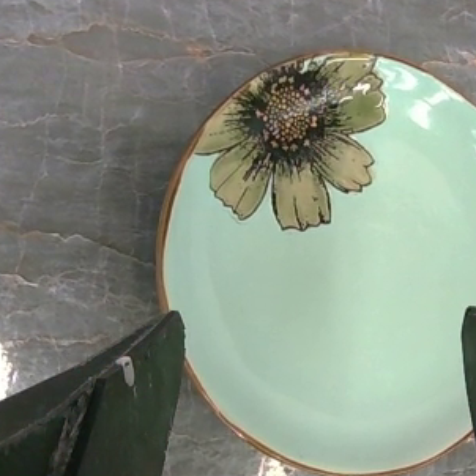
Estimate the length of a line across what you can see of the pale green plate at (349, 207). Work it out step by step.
True size ~ 19.5 cm
Edges: (238, 431), (454, 93)
Size in pixels = sqrt((454 - 238)**2 + (431 - 93)**2) = 401 px
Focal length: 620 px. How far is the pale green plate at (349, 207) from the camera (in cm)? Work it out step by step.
Depth = focal length * true size / size in pixels = 620 * 19.5 / 401 = 30.1 cm
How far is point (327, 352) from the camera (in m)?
0.290
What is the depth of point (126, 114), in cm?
26.8
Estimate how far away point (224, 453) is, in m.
0.276
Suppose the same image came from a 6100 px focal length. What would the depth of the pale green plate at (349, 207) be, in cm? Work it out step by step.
Depth = focal length * true size / size in pixels = 6100 * 19.5 / 401 = 296.6 cm
